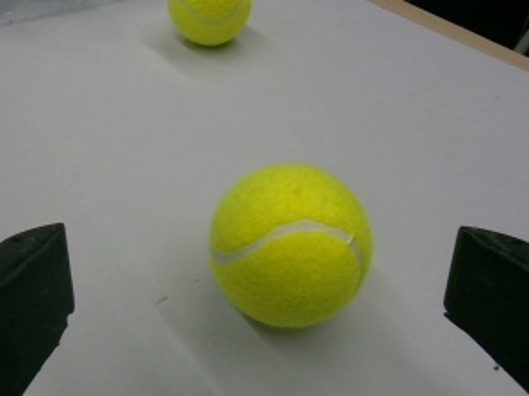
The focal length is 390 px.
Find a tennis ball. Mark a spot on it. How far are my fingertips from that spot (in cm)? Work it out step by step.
Where the fingertips would meet: pixel (256, 236), depth ≈ 11.2 cm
Tennis ball: pixel (291, 231), depth ≈ 13.1 cm
Ahead = object depth − fingertip depth = 13.1 − 11.2 = 1.9 cm
Right of the fingertips ≈ 1.3 cm
Down from the fingertips ≈ -0.1 cm
Straight-line distance = √(ahead² + right² + down²) = √(1.9² + 1.3² + (-0.1)²) = 2.3 cm
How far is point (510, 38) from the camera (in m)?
1.445
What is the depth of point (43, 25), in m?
0.317
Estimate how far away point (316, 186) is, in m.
0.137
